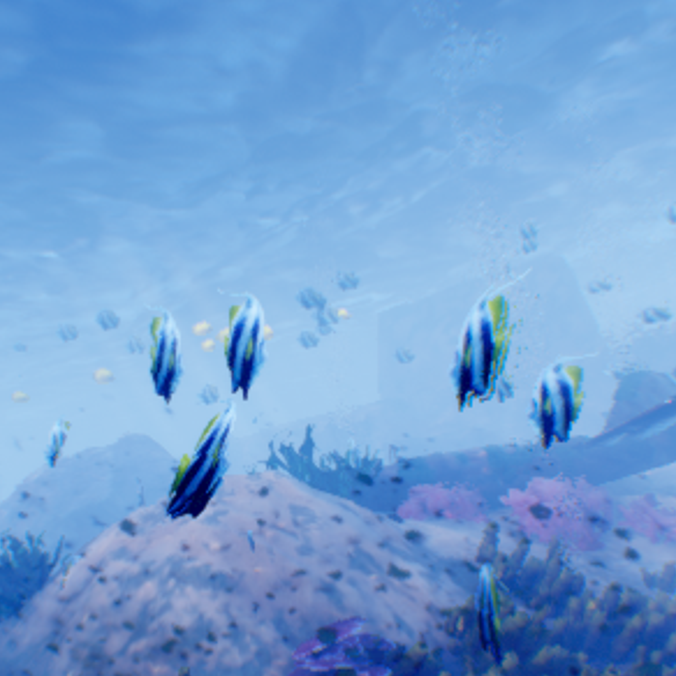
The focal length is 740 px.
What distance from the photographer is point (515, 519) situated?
13.2m

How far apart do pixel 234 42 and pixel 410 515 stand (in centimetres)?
1054

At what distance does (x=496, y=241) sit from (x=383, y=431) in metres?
11.0

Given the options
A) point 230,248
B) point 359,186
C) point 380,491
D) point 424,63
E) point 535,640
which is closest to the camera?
point 535,640

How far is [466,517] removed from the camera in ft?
42.1

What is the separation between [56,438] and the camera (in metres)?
5.27

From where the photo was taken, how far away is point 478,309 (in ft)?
8.96

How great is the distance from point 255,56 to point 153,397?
54237 millimetres

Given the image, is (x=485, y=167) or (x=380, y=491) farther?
(x=485, y=167)

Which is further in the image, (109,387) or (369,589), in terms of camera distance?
(109,387)

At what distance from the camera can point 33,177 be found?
19.9 metres

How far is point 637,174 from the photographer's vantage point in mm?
32188

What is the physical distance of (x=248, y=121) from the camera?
65.3ft

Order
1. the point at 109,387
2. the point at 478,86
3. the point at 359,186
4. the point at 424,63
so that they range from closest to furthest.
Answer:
the point at 424,63
the point at 478,86
the point at 359,186
the point at 109,387

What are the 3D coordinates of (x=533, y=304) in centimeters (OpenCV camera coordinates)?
(848, -123, 3486)

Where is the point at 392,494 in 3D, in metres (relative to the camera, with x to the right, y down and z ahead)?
(0.93, 2.92, 13.48)

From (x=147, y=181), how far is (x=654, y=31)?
45.0 ft

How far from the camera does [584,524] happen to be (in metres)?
12.6

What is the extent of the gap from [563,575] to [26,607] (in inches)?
270

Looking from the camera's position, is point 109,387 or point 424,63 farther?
point 109,387

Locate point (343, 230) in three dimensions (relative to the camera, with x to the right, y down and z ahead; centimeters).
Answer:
(2, -411, 3072)

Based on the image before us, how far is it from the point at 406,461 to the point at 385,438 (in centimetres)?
2016

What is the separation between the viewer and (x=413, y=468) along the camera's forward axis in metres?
13.9
